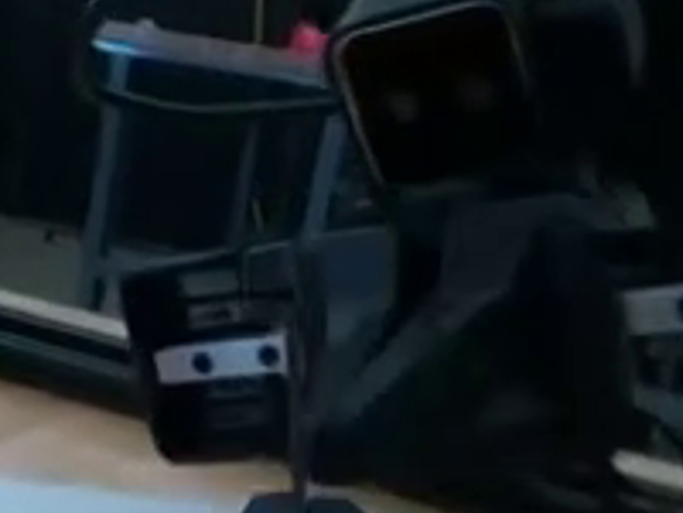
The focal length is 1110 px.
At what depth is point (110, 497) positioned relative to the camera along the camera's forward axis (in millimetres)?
432

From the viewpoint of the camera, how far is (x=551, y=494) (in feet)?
1.68

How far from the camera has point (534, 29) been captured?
0.27m

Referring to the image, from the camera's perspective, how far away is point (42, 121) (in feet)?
14.35

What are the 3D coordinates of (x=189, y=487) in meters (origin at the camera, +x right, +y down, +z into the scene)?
(-0.068, 0.102, 0.481)

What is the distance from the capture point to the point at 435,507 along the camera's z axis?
517 mm

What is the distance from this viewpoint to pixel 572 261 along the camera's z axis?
23.5 cm

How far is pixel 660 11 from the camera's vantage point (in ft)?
1.06

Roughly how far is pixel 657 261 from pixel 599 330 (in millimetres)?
22

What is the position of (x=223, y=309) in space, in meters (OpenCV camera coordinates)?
(-0.032, 0.014, 0.296)

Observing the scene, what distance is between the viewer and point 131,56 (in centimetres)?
267.9

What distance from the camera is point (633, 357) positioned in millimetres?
245

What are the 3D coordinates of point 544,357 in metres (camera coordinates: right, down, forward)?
(0.039, 0.020, 0.223)
